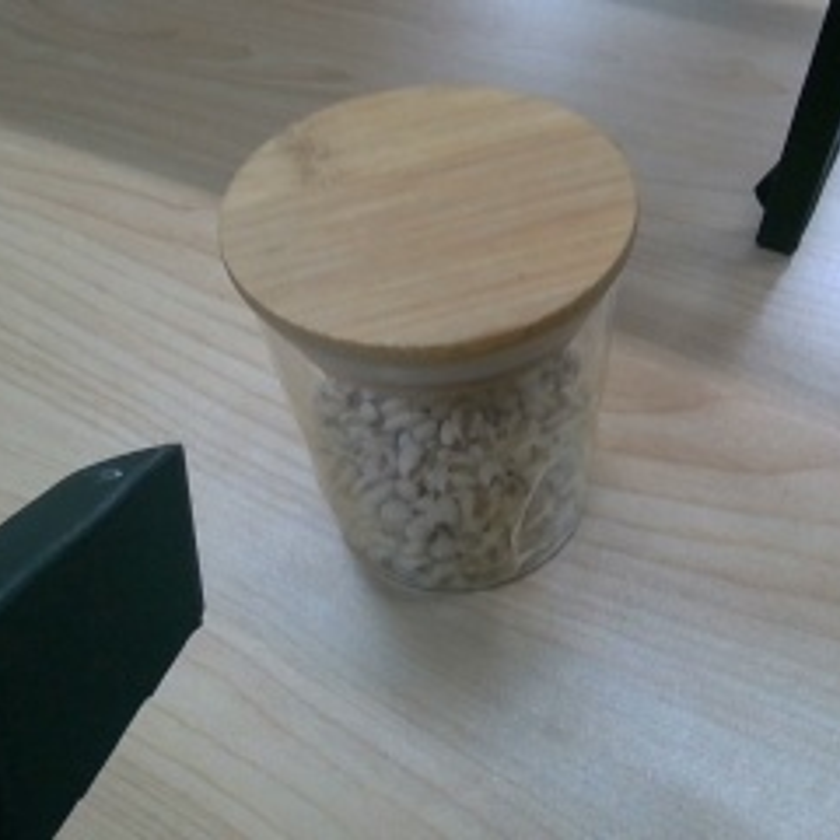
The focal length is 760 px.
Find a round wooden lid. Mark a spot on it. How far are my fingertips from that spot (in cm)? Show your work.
Where the fingertips would meet: at (560, 465), depth ≈ 11.2 cm
Round wooden lid: at (432, 218), depth ≈ 13.0 cm
Ahead = object depth − fingertip depth = 13.0 − 11.2 = 1.8 cm
Right of the fingertips ≈ -2.0 cm
Down from the fingertips ≈ -4.1 cm
Distance = √(ahead² + right² + down²) = √(1.8² + (-2.0)² + (-4.1)²) = 4.9 cm
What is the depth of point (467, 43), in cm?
33.7
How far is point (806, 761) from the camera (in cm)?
16.5
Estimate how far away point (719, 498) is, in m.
0.206
